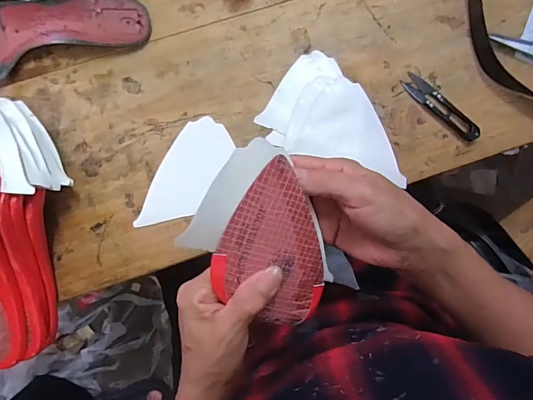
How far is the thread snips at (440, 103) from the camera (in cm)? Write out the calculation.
Endpoints: (407, 73), (480, 134)
Real span ≈ 10.7 cm
Apparent span = √((480 - 407)² + (134 - 73)²) = 95 px
Focal length ≈ 350 px
Distance = focal length × real span / apparent span = 350 × 10.7 / 95 = 39.4 cm
